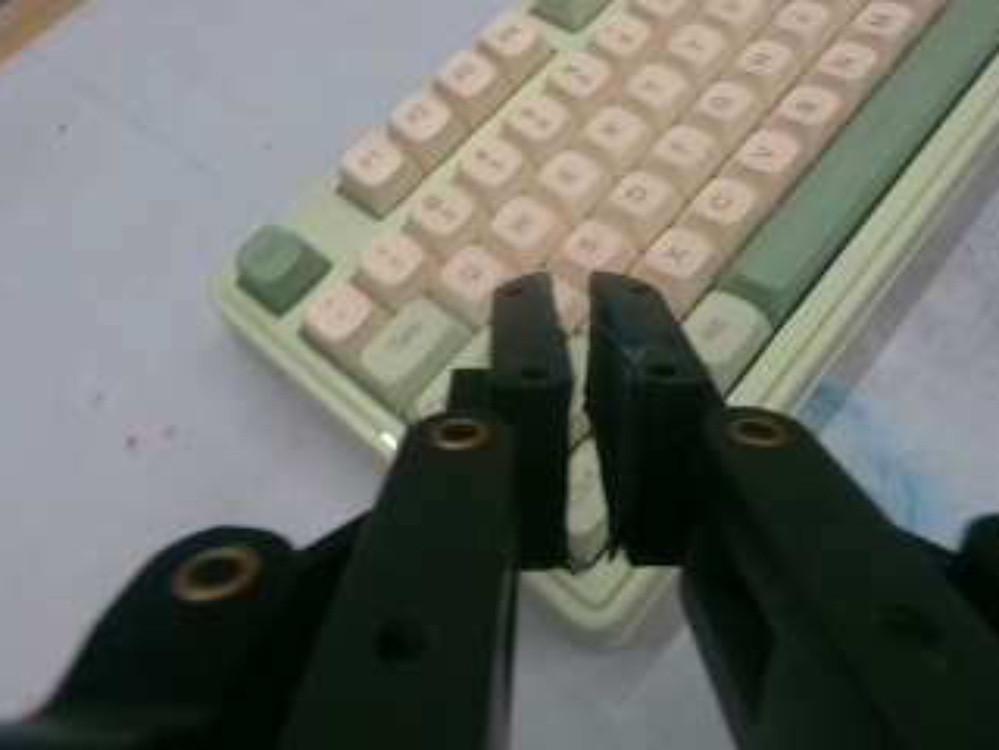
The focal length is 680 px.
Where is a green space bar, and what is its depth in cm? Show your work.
Location: (778, 264)
Opposite edges: (847, 126), (901, 169)
Size in the image = √((901 − 847)² + (169 − 126)²) = 69 px
Actual size ≈ 1.7 cm
Depth = focal length × actual size ÷ size in the image = 680 × 1.7 ÷ 69 = 16.8 cm
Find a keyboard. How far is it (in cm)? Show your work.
Location: (725, 148)
Opposite edges: (233, 256), (970, 166)
Size in the image = √((970 − 233)² + (256 − 166)²) = 742 px
Actual size ≈ 19.0 cm
Depth = focal length × actual size ÷ size in the image = 680 × 19.0 ÷ 742 = 17.4 cm
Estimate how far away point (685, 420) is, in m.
0.08
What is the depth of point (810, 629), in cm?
5.5
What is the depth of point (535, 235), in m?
0.17
